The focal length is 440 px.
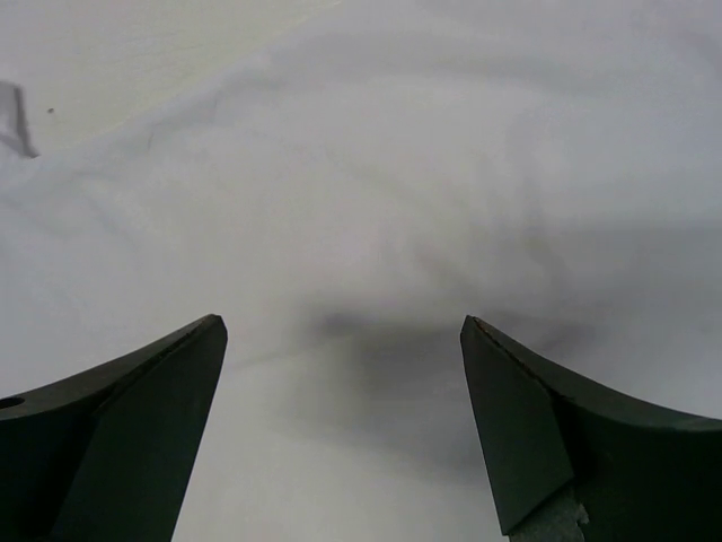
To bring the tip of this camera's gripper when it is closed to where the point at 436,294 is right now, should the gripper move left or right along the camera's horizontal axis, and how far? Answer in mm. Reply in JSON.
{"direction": "right", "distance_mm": 40}

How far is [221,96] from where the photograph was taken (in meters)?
0.215

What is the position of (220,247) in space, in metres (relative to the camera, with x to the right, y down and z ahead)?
(-0.073, -0.015, 0.228)

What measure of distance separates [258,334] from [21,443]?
0.167 meters

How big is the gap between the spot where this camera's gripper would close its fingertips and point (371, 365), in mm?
68

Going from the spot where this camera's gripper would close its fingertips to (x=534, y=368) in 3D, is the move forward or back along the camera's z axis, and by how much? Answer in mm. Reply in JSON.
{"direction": "back", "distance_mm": 51}

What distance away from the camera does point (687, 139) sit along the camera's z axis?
0.161 m

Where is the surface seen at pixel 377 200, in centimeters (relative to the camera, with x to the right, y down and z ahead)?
(0.7, -3.5, 19.9)

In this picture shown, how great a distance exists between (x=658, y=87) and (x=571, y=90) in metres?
0.029

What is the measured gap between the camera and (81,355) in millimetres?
268

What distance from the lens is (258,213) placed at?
0.716ft

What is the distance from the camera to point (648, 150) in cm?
16.5

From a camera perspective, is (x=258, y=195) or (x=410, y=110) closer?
(x=410, y=110)

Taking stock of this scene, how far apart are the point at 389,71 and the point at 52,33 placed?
0.195 metres

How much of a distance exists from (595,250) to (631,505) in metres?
0.134

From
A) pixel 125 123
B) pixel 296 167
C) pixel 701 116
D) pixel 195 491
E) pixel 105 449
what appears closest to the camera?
pixel 105 449

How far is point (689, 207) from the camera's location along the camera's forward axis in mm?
163

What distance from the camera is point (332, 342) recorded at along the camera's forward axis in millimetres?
216

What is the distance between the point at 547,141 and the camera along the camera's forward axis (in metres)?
0.175

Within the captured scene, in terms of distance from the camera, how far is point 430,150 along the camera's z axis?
0.621 ft

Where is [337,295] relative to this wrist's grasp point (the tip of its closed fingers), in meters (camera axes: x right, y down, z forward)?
(-0.005, -0.008, 0.062)

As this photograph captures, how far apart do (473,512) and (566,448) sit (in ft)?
0.503

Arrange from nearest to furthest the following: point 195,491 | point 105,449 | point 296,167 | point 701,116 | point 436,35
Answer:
point 105,449
point 701,116
point 436,35
point 296,167
point 195,491

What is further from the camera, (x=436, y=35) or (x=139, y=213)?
(x=139, y=213)

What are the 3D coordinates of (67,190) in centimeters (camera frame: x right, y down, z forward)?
(-17.0, -5.1, 25.3)

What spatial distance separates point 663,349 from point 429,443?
107 mm

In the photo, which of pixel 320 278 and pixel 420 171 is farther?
pixel 320 278
